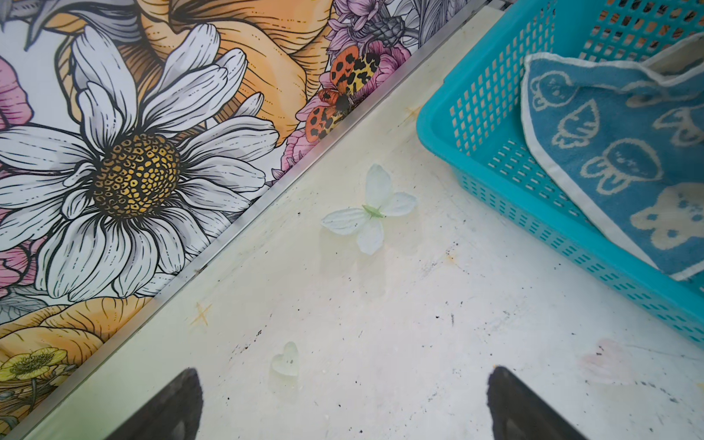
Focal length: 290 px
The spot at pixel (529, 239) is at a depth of 300 mm.
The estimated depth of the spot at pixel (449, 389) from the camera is 270 mm.
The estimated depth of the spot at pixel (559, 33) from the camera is 323 mm.
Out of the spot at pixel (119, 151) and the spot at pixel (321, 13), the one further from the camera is the spot at pixel (321, 13).
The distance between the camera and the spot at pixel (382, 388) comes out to 286 mm.
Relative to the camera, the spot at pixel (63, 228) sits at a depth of 299 mm.
